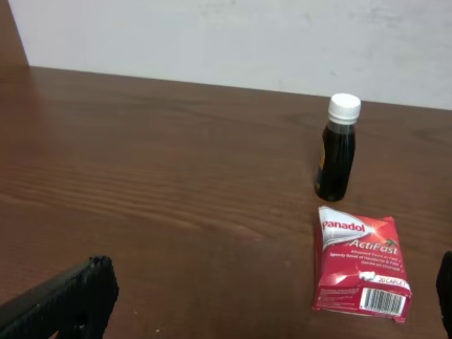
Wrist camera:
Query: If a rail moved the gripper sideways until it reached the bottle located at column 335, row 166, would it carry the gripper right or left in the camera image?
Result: Right.
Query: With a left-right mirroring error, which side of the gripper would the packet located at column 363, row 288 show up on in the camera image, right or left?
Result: Left.
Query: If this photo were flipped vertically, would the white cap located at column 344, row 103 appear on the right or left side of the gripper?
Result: Right.
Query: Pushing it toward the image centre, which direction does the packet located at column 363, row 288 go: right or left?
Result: Left.
